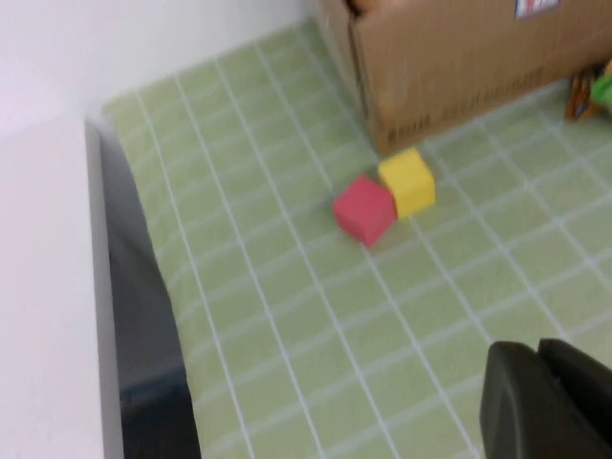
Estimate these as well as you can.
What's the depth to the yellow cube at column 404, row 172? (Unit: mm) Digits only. 477
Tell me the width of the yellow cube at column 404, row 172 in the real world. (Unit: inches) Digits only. 1.4
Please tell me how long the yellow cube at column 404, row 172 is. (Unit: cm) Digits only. 5.0
